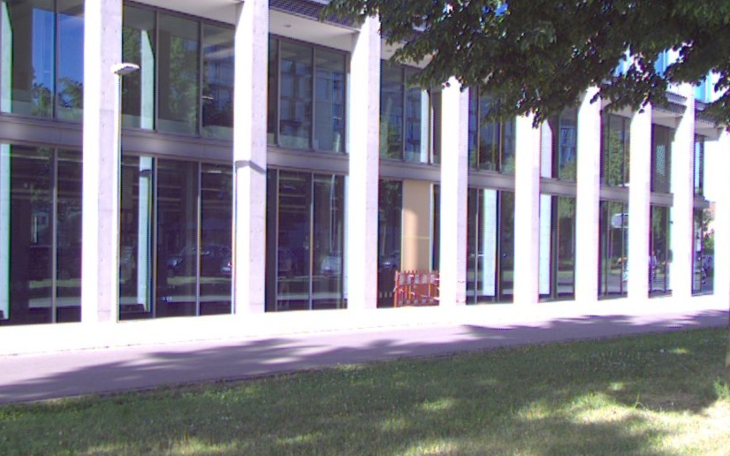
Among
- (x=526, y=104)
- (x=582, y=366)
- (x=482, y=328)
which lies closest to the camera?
(x=526, y=104)

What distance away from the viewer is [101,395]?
858 centimetres

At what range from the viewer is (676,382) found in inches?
418

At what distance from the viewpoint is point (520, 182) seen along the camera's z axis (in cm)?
2723

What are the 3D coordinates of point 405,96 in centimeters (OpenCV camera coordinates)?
(106, -358, 2552)

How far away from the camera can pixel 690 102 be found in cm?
3572

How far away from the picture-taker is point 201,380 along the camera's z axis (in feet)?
32.1

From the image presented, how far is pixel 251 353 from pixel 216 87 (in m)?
24.3

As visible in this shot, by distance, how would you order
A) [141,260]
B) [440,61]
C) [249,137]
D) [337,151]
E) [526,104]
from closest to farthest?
[440,61] < [526,104] < [249,137] < [141,260] < [337,151]

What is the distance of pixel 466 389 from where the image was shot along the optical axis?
9.45 metres

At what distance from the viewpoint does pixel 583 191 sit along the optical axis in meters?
30.1

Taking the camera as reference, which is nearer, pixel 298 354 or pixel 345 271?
pixel 298 354

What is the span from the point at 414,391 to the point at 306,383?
4.52 feet

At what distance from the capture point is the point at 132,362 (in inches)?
419

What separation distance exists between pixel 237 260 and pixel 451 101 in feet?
27.9

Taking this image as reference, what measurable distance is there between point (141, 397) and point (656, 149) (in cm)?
3231

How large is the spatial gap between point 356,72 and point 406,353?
1039 centimetres

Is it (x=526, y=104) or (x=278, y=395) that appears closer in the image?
(x=278, y=395)

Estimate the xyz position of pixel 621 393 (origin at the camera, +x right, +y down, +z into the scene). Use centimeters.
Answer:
(263, 167, 965)

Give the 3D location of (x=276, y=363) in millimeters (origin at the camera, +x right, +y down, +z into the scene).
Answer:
(-1163, 1690, 11296)

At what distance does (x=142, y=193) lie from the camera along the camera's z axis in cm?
2101

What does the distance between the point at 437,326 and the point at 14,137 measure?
887cm

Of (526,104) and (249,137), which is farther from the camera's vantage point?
(249,137)
